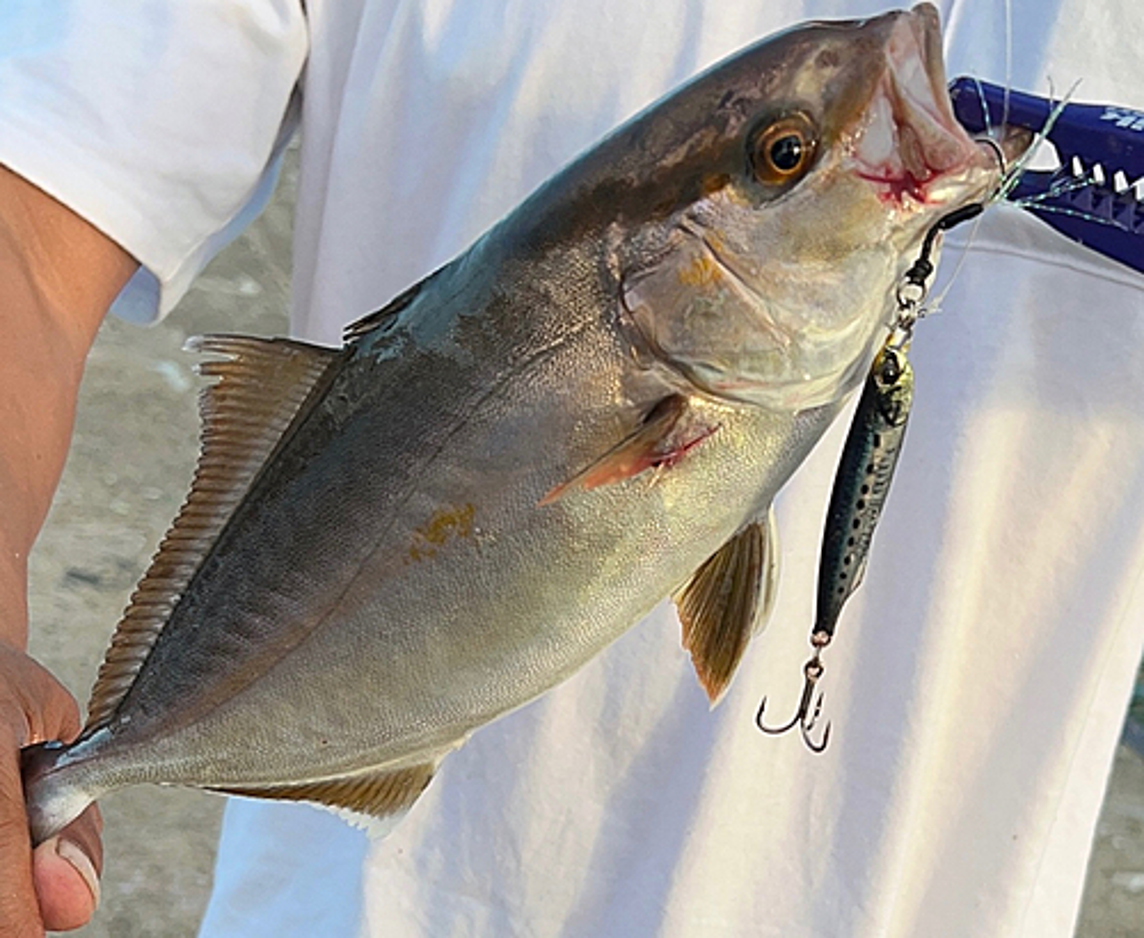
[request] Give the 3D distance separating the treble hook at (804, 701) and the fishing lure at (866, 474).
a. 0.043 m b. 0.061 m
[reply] b
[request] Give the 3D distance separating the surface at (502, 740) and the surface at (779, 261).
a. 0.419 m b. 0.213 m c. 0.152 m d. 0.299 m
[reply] b
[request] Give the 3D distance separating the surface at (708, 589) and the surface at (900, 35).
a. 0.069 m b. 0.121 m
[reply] b
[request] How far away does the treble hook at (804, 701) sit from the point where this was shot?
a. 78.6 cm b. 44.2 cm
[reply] b
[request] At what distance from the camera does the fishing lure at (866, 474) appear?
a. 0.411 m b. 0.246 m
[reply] a
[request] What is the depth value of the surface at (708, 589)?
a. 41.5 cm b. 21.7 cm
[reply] a
